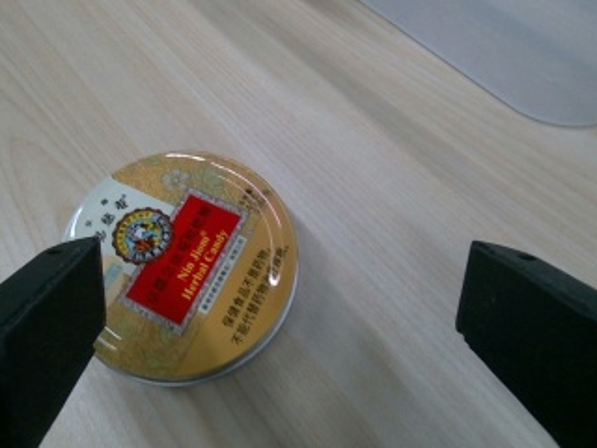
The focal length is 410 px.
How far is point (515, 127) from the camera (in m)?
0.157
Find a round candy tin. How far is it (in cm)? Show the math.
Position in the image: (183, 215)
Edge pixels: (159, 156), (216, 374)
Apparent size = √((216 - 159)² + (374 - 156)²) = 225 px
Physical size ≈ 6.9 cm
Depth = focal length × physical size / apparent size = 410 × 6.9 / 225 = 12.6 cm
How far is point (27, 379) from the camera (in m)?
0.062
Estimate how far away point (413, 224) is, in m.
0.142
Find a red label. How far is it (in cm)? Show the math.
Position in the image: (165, 290)
Edge pixels: (154, 310), (212, 204)
Apparent size = √((212 - 154)² + (310 - 204)²) = 121 px
Physical size ≈ 3.5 cm
Depth = focal length × physical size / apparent size = 410 × 3.5 / 121 = 11.9 cm
